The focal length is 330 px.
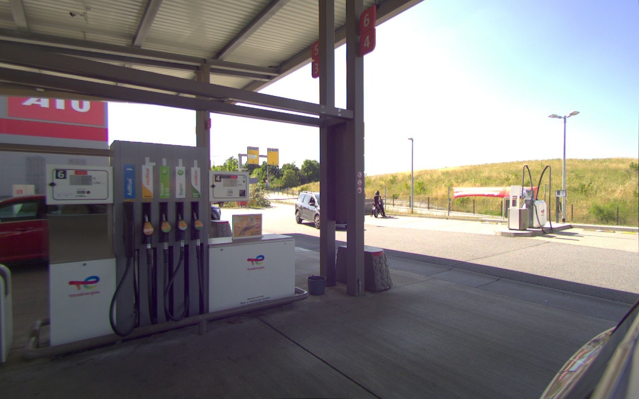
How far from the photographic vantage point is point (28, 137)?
23152 millimetres

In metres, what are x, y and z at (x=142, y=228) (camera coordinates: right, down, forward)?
(-1.79, 0.33, 3.43)

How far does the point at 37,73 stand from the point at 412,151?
70.2ft

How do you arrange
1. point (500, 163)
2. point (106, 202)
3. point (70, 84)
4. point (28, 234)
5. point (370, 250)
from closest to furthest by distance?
point (106, 202)
point (70, 84)
point (28, 234)
point (370, 250)
point (500, 163)

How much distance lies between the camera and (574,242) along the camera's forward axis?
1057 centimetres

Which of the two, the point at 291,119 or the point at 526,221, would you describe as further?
the point at 526,221

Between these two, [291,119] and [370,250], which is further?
[370,250]

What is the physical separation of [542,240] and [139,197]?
12.2 meters

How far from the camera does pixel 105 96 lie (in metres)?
3.75

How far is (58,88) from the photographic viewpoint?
345cm

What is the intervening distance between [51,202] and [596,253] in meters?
11.4

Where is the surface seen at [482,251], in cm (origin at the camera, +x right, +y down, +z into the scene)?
(437, 141, 862)

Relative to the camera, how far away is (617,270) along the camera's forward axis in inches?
270

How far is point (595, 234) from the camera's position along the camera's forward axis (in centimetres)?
1205

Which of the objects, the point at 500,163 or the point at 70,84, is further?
the point at 500,163

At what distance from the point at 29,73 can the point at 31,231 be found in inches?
170

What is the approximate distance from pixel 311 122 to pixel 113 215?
122 inches

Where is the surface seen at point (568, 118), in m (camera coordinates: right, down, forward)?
(12.00, -3.51, 15.63)

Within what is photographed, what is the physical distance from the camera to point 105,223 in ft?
11.4

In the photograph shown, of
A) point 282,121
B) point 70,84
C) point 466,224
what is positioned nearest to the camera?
point 70,84

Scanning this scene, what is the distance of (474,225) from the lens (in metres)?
15.7

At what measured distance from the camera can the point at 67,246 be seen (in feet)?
10.7

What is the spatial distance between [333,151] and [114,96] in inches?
126
